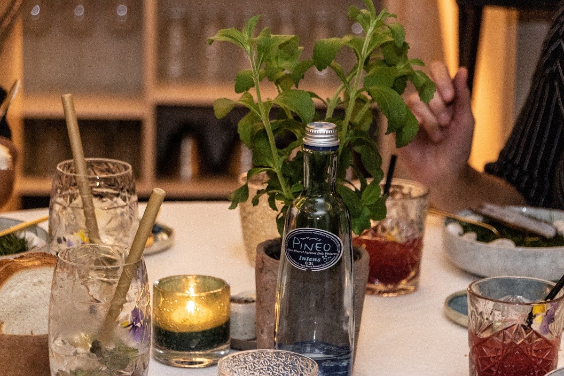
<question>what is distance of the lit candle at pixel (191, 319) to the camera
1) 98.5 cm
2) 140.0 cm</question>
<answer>1)</answer>
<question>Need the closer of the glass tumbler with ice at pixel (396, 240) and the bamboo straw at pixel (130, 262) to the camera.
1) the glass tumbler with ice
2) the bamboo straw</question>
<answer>2)</answer>
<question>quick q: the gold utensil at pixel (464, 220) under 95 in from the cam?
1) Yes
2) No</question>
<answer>1)</answer>
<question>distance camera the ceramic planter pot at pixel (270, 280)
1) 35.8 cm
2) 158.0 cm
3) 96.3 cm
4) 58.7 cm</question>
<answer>3)</answer>
